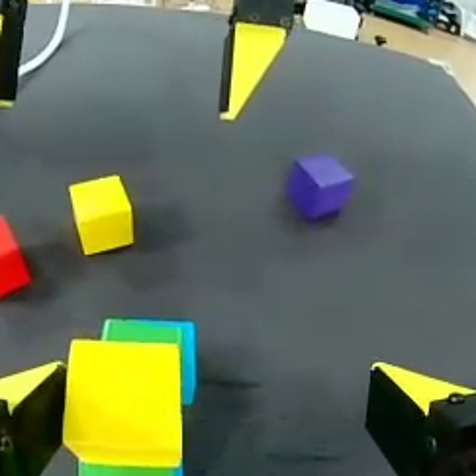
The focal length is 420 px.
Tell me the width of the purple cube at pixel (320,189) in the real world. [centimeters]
My estimate is 4.4 cm.
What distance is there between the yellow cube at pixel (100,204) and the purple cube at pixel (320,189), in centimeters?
Roughly 13.4 cm in a straight line.
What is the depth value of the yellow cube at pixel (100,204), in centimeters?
I'd estimate 22.1 cm.
